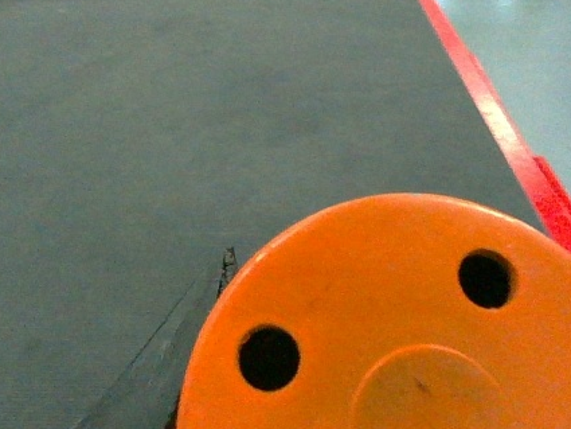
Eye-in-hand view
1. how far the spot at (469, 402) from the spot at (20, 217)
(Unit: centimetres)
Around 48.7 centimetres
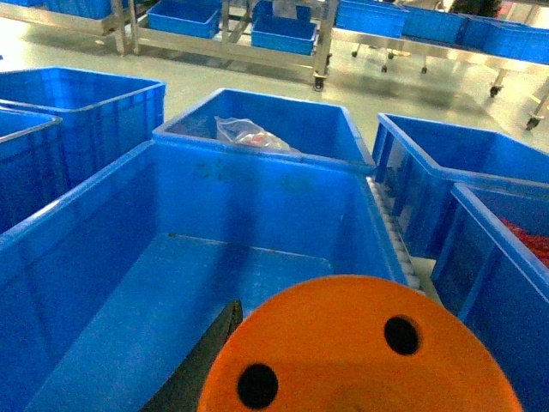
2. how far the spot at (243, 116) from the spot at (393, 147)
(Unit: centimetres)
Around 40.4 centimetres
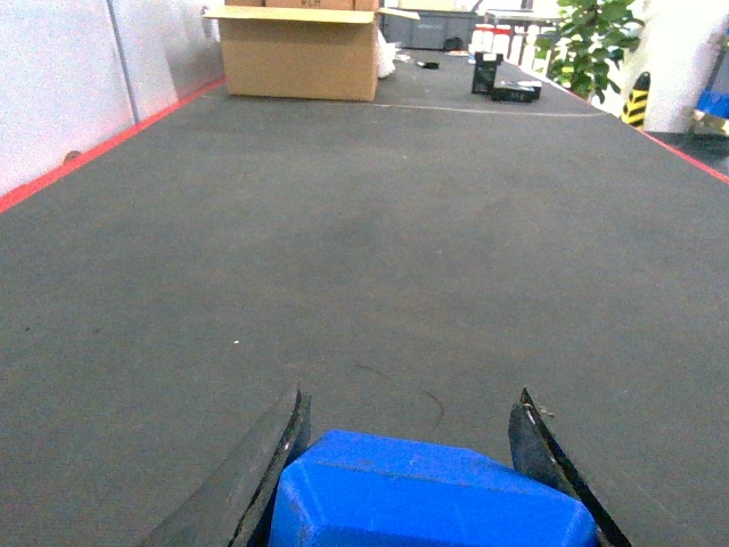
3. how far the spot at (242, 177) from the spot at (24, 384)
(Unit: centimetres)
Around 52.9 centimetres
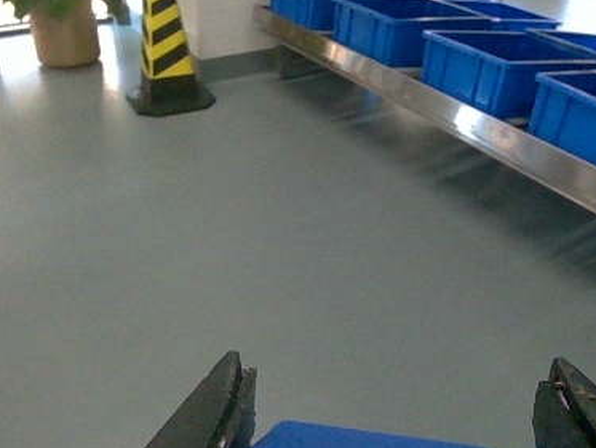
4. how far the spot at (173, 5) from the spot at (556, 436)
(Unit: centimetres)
Around 276.4 centimetres
